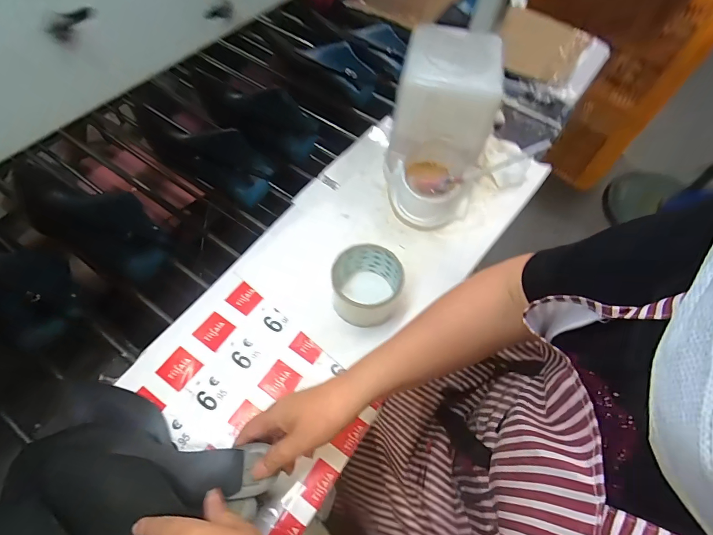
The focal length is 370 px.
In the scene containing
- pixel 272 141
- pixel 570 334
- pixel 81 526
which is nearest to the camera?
pixel 570 334

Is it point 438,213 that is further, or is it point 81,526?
point 438,213

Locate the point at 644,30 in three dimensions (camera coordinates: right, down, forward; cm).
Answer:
(88.3, -72.5, 112.5)

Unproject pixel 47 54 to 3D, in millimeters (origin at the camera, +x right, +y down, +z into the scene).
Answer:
(-193, -133, 229)

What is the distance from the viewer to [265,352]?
1.469 feet

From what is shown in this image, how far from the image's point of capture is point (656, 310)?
0.228 meters

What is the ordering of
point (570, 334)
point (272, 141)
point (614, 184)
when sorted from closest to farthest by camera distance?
point (570, 334) → point (272, 141) → point (614, 184)

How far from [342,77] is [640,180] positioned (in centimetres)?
162.7

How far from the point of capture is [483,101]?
1.578 feet

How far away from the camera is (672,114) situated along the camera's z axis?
4.663 ft

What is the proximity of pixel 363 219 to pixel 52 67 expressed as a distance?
0.375 m

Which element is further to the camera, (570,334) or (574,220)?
(574,220)

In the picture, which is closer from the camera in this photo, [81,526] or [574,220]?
[81,526]

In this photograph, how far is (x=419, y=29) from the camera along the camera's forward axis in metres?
0.513

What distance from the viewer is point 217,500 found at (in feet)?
1.073

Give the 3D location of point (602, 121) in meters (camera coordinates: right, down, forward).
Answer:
(0.957, -0.567, 1.430)

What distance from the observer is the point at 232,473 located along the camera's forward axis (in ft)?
1.148

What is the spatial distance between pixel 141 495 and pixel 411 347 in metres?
0.287

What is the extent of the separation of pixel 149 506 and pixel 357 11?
3.189 feet

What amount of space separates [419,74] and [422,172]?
5.25 inches

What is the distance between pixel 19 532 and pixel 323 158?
622 mm

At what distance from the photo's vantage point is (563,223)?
1.763 m

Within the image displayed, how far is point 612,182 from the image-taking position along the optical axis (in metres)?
1.697
